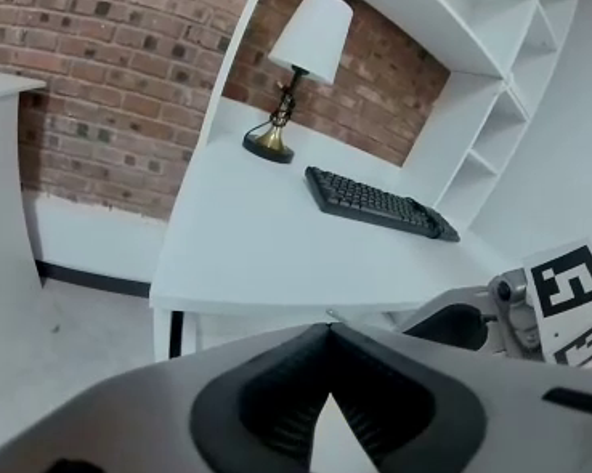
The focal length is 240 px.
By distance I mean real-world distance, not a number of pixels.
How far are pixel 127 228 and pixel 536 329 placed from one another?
106.1 centimetres

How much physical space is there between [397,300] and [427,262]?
6.94 inches

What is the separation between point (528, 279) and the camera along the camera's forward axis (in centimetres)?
14.2

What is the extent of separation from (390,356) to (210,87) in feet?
2.56

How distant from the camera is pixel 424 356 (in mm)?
73

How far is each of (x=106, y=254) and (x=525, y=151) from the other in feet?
6.46

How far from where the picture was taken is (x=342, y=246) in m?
0.33

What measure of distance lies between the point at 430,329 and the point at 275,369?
0.679 feet

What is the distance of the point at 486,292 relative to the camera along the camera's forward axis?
0.19 meters

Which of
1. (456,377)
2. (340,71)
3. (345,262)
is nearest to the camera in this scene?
(456,377)

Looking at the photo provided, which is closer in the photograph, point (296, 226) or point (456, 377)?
point (456, 377)

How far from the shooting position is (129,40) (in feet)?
1.58

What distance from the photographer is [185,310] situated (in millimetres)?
176

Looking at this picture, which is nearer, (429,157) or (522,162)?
(429,157)

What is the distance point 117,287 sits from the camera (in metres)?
0.95

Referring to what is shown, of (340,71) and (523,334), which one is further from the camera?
(340,71)

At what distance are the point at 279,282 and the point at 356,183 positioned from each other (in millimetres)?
354

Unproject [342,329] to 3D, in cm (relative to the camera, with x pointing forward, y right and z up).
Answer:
(10.4, 2.0, -4.2)

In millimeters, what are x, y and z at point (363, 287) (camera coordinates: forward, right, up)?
(265, 75, -59)

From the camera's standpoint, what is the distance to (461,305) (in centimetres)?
19.8

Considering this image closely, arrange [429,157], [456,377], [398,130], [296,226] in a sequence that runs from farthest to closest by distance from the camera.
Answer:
[398,130] → [429,157] → [296,226] → [456,377]

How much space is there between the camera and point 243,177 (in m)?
0.40

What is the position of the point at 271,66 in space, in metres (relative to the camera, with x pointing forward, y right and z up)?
(0.622, -0.084, 0.504)
